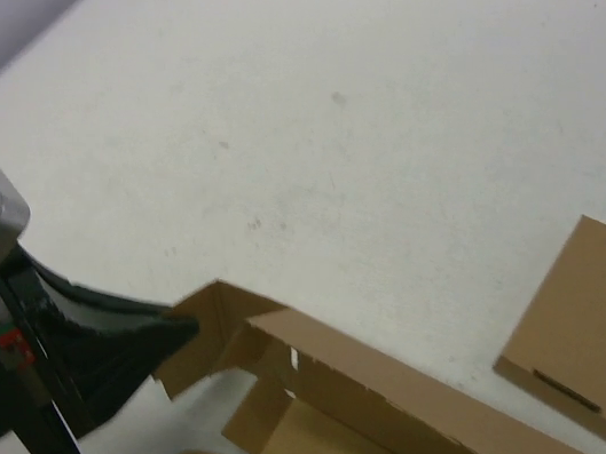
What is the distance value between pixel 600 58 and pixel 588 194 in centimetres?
12.7

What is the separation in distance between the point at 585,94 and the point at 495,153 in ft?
0.290

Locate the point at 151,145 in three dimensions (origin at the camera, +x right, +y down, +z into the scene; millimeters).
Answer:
(-142, -76, 429)

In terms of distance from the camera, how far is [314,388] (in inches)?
11.03

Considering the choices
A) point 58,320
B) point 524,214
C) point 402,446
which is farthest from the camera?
point 524,214

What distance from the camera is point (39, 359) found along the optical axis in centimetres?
19.5

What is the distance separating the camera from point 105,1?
52.9 cm

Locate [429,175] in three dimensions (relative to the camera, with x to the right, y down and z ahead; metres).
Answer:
(0.097, -0.039, 0.344)

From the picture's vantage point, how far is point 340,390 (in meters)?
0.263

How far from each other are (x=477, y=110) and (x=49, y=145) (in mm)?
409

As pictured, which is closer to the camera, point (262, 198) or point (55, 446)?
point (55, 446)

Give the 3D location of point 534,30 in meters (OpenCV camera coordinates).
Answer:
(0.201, -0.171, 0.385)

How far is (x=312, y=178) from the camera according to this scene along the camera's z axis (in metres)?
0.368

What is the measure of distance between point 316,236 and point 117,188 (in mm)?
197

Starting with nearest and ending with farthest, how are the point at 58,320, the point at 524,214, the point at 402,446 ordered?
the point at 58,320 < the point at 402,446 < the point at 524,214

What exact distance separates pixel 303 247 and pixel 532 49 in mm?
256

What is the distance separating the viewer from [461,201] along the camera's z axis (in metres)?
0.332

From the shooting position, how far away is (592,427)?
265mm

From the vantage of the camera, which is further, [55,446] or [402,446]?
[402,446]

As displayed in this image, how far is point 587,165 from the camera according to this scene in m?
0.319

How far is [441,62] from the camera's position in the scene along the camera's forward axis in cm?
39.0

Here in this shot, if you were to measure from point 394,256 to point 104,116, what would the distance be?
0.326 metres
